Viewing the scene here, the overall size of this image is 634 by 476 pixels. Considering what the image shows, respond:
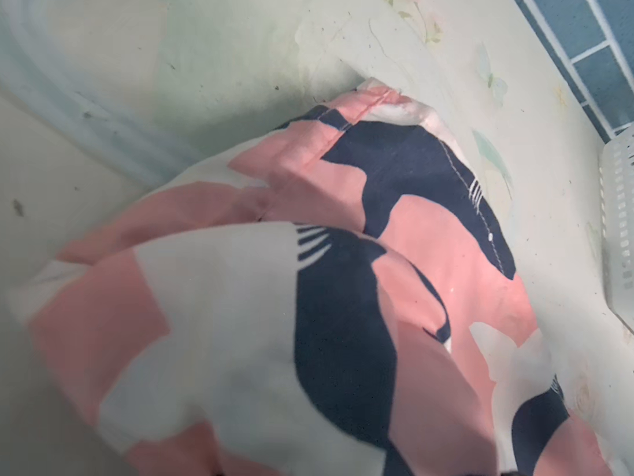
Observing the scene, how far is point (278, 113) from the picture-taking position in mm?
155

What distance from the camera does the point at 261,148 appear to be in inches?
4.93

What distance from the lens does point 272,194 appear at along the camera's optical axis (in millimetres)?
118

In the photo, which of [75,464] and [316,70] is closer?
[75,464]

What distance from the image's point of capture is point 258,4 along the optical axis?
0.16 meters

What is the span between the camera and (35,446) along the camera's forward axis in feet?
0.32

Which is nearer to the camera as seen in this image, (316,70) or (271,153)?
(271,153)

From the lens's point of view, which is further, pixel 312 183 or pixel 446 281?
pixel 446 281

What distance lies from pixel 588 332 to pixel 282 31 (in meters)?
0.32

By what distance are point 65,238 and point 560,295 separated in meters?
0.31

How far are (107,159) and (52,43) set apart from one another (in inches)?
1.22

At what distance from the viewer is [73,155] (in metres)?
0.11

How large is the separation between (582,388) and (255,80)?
12.04 inches

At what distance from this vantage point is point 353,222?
0.13m

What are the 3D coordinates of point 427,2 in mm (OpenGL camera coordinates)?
(70, 138, -240)

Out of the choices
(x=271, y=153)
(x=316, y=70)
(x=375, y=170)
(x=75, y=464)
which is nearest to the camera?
(x=75, y=464)

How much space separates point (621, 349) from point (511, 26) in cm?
30.3

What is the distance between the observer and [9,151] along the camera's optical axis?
10.7cm

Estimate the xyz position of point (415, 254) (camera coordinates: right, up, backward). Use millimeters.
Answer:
(38, -6, -143)

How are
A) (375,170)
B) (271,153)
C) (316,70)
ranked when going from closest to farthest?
(271,153) → (375,170) → (316,70)

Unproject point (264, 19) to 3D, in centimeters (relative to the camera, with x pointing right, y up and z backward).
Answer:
(-1.9, 8.0, -16.0)

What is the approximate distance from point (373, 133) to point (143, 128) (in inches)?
3.08

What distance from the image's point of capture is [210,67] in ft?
0.47
